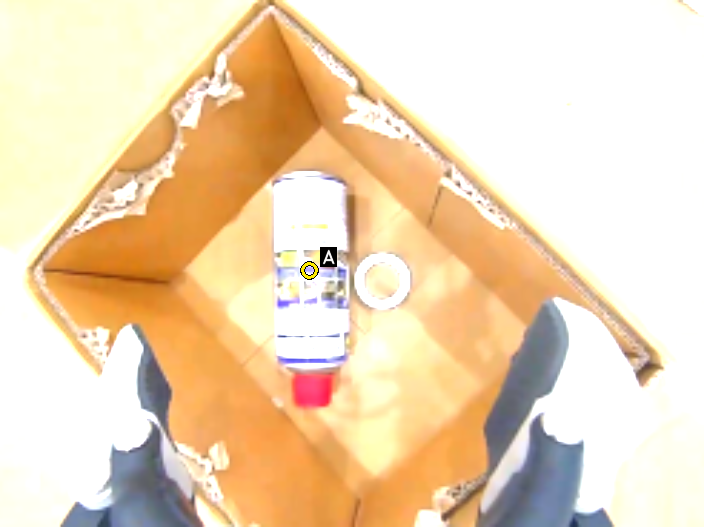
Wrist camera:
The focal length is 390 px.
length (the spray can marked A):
19.9 cm
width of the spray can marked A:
6.3 cm
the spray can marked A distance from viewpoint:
31.7 cm
